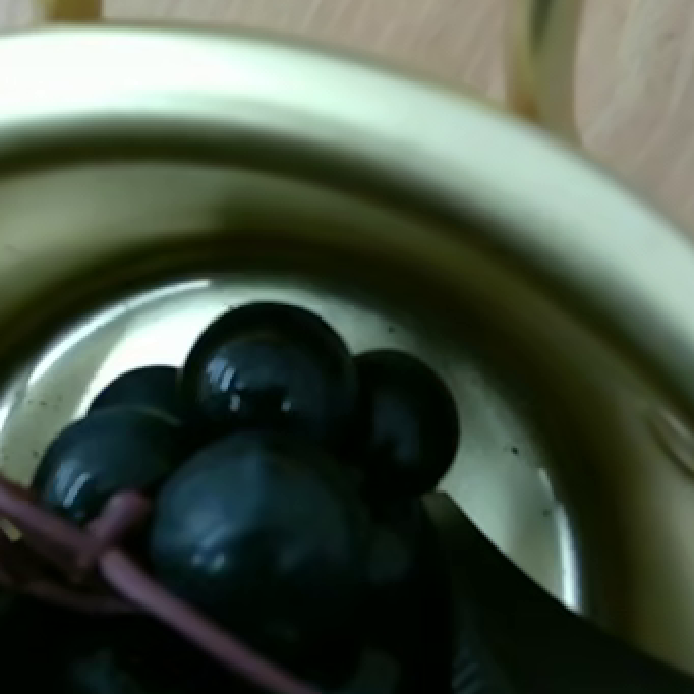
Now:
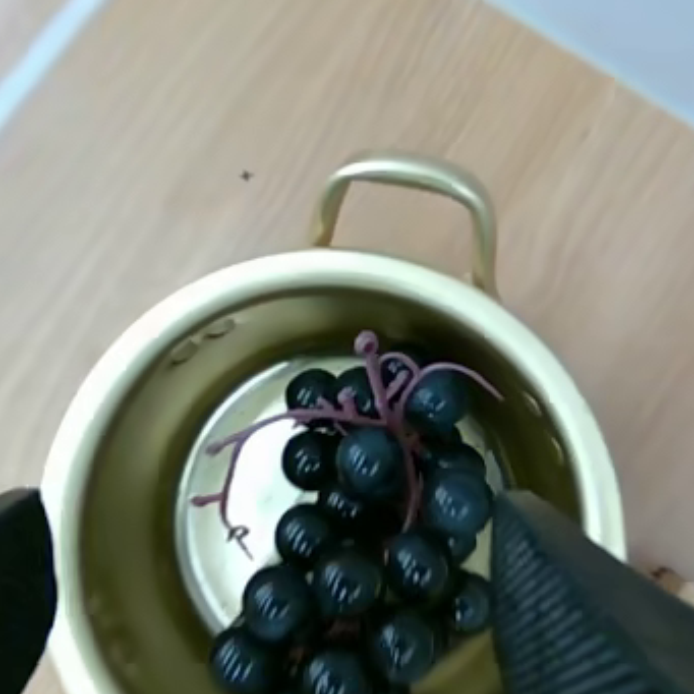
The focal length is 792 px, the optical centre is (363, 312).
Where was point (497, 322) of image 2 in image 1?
[604, 229]
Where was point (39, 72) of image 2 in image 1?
out of view
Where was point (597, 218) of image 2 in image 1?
out of view
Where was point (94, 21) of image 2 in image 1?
out of view
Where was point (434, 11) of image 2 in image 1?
out of view
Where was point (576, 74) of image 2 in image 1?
out of view
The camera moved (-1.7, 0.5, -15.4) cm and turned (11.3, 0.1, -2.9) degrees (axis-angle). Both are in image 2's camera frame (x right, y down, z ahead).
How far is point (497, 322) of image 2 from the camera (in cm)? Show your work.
Match in image 1: (604, 229)
Lens distortion: small
Corrected for the turn = (604, 229) rotated by (-11.3, -0.1, 2.9) degrees = (602, 398)
Parallax in x = 602 − 497 = 105 px
Pixels from centre = 602 − 363 = 239 px
Depth = (focal length × move right − pixels from centre × move ahead) ÷ parallax = (792 × (-1.7) − 239 × (-15.4)) ÷ 105 = (-1346.4 − (-3680.6)) ÷ 105 = 2334.2 ÷ 105 = 22.2 cm
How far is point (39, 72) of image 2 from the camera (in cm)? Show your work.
Match in image 1: out of view, so can't triangulate
Depth ≈ 33.1 cm
